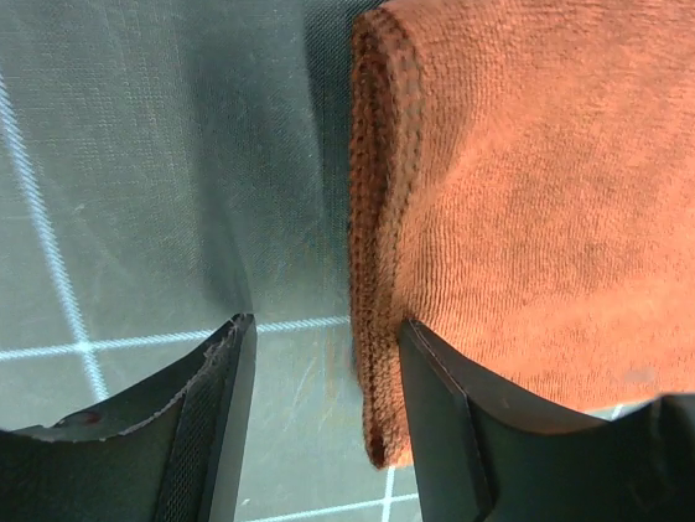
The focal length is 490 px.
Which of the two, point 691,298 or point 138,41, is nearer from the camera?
point 138,41

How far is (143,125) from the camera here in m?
0.119

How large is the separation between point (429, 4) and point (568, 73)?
0.035m

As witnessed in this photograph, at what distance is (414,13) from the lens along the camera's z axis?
10.1cm

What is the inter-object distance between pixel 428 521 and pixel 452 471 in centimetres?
3.0

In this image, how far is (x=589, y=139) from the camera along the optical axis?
12.4 cm

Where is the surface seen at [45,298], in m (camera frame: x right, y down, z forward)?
(-0.087, 0.011, 0.137)

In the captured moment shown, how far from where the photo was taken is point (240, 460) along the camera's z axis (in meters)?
0.123

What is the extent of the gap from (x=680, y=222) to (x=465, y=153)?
0.079m

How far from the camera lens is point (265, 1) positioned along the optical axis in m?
0.110

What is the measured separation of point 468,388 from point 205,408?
48 mm

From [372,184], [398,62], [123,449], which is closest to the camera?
[123,449]

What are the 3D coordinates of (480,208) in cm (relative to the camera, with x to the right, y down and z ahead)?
(3.5, -1.4, 12.9)

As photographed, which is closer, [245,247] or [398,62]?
[398,62]

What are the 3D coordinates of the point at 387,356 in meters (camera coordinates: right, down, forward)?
(0.012, 0.029, 0.147)

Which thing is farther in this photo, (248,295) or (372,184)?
(248,295)

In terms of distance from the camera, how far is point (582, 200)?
0.441 ft

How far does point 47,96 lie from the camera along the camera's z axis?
0.111 metres

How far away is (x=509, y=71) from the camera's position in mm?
104

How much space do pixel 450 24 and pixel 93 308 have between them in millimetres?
122

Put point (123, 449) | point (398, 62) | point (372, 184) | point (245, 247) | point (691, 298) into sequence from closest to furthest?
1. point (123, 449)
2. point (398, 62)
3. point (372, 184)
4. point (245, 247)
5. point (691, 298)

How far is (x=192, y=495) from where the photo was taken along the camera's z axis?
80 mm

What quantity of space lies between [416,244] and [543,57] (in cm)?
5.2
